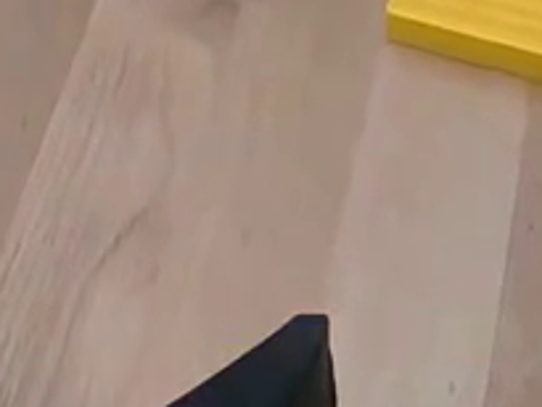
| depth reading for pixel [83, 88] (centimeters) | 27.3 |
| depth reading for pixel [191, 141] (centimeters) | 25.8 |
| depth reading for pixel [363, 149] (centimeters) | 24.5 |
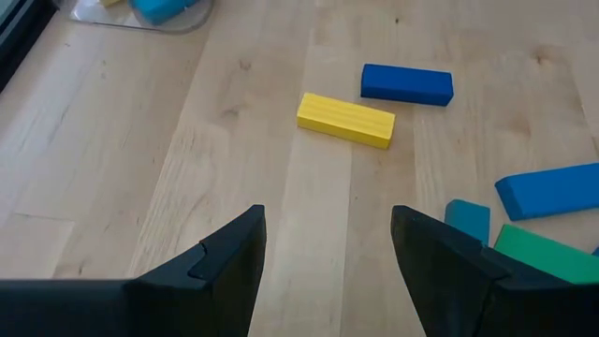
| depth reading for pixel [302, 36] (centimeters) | 28.1 |
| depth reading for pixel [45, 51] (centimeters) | 27.3 |
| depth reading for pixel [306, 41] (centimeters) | 27.9 |
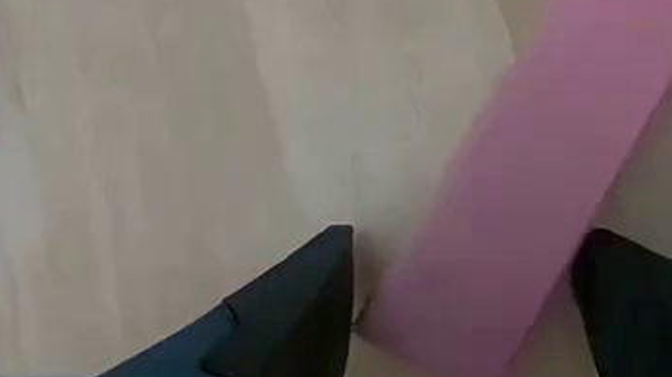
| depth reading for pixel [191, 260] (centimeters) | 11.7 |
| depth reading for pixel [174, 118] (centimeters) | 12.0 |
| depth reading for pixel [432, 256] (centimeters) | 9.5 |
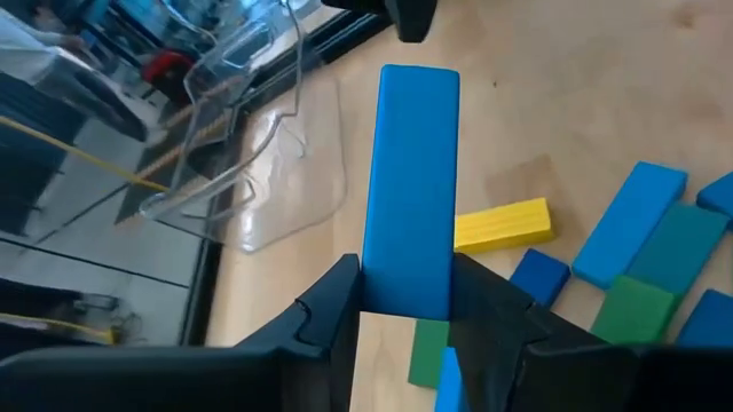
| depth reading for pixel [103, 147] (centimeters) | 422.4 |
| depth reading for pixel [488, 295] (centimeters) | 7.6 |
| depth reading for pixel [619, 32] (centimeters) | 28.0 |
